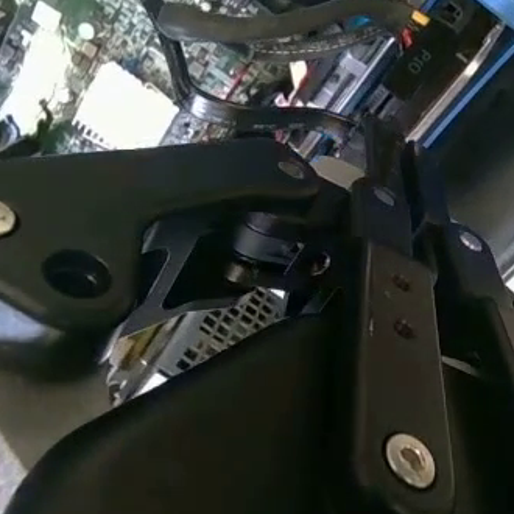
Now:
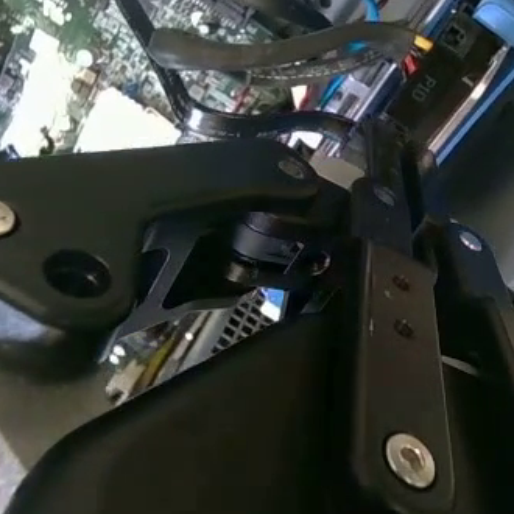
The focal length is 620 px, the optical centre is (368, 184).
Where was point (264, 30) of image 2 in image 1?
[265, 10]
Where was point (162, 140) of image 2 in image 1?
[160, 116]
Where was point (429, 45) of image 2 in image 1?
[426, 20]
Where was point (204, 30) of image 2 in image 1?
[206, 7]
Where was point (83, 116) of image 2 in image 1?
[82, 88]
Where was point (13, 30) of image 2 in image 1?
[16, 1]
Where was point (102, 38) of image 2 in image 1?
[104, 12]
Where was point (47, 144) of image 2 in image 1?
[45, 116]
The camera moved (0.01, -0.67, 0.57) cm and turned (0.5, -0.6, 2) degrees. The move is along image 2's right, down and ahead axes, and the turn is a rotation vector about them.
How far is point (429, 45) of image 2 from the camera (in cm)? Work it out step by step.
Same point in image 1: (426, 20)
Lens distortion: small
Corrected for the turn = (426, 20) rotated by (-0.5, 0.6, -2) degrees = (427, 24)
Parallax in y = 24 - 45 = -21 px
Pixels from centre = 24 - 184 = -160 px
Depth = (focal length * move down - pixels from centre * move ahead) / parallax = (620 * (-0.67) - (-160) * 0.57) / (-21) = (-415.4 - (-91.2)) / (-21) = -324.2 / (-21) = 15.4 cm
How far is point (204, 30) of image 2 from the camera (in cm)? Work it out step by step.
Same point in image 1: (206, 7)
Lens distortion: small
Corrected for the turn = (206, 7) rotated by (-0.5, 0.6, -2) degrees = (207, 19)
Parallax in y = 19 - 30 = -11 px
Pixels from centre = 19 - 184 = -165 px
Depth = (focal length * move down - pixels from centre * move ahead) / parallax = (620 * (-0.67) - (-165) * 0.57) / (-11) = (-415.4 - (-94.05)) / (-11) = -321.35 / (-11) = 29.2 cm
